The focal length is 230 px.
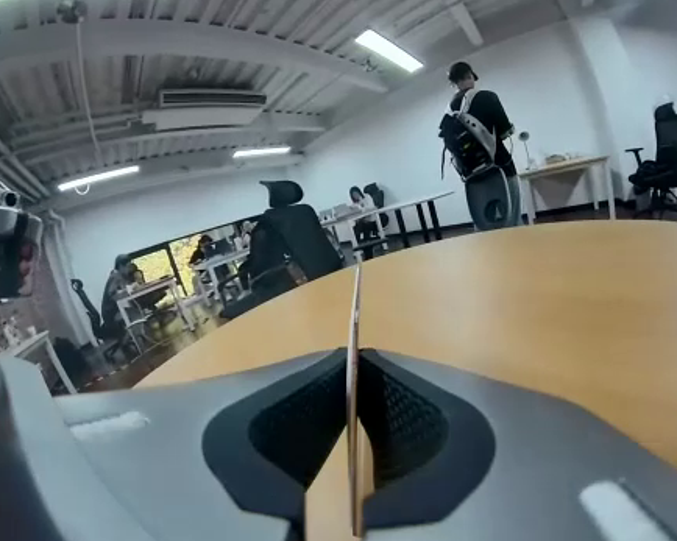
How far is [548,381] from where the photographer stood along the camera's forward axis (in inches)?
5.93

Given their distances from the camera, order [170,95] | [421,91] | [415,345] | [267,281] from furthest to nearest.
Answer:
[421,91]
[170,95]
[267,281]
[415,345]

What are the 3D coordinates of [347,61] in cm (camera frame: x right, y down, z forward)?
(7.1, -307.2, 268.8)

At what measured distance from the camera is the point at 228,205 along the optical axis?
5394mm

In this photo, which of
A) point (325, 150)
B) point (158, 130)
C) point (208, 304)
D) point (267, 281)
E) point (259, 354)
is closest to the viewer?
point (259, 354)

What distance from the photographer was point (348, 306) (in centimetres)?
45.5

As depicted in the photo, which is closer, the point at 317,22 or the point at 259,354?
the point at 259,354

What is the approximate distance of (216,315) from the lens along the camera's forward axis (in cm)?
359.9

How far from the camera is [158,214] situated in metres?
4.409

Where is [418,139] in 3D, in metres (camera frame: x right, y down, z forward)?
(1.367, -2.233, 3.503)

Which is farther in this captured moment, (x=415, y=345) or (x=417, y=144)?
(x=417, y=144)

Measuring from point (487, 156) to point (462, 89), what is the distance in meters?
0.563

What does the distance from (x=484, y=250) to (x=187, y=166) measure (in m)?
5.656

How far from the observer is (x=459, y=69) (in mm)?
1207

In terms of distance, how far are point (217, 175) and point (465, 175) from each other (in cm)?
554.4

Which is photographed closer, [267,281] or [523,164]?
[267,281]

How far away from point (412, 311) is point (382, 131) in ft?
14.615

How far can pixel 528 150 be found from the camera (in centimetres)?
243.8

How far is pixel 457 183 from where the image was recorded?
3381 mm

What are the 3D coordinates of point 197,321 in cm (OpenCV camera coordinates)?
(-226.6, 86.9, 356.2)

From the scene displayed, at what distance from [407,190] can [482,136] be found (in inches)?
115.40

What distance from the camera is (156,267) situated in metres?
4.541

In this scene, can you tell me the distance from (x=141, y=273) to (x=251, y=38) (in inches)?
179.53
